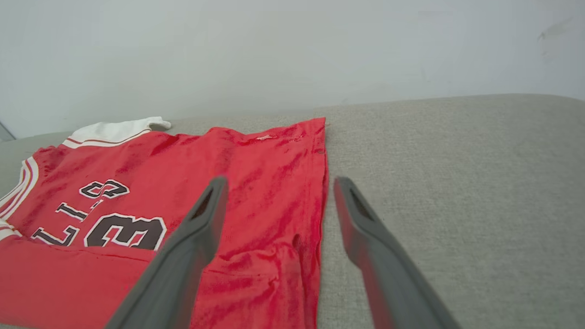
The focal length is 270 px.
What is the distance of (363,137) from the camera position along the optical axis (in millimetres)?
310

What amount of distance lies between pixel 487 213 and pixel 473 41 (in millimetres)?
400

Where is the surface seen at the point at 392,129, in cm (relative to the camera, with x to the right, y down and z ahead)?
(11.6, -4.1, 31.8)

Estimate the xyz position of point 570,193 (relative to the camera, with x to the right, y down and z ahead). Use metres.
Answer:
(0.229, 0.024, 0.220)

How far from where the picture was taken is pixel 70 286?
0.661 feet

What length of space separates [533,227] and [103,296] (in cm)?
33.0

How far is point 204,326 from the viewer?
0.17 m

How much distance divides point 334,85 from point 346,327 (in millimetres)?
477

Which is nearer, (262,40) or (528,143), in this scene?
(528,143)

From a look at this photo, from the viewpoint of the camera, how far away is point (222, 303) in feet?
0.58

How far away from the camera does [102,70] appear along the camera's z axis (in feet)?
1.96

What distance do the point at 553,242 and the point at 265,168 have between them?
9.39 inches

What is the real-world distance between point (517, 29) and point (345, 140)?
402 millimetres

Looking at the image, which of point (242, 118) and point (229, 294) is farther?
point (242, 118)

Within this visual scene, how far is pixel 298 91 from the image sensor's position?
574 mm

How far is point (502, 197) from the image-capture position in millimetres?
222

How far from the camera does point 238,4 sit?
0.48 metres

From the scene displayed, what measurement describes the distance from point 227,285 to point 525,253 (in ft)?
0.69

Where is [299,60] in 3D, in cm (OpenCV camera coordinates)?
(1.4, -20.5, 53.1)

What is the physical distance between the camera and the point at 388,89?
54.9 centimetres

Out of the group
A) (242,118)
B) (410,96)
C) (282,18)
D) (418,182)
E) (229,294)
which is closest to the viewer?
(229,294)

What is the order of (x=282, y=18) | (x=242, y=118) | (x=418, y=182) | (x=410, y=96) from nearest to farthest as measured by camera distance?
(x=418, y=182), (x=242, y=118), (x=282, y=18), (x=410, y=96)
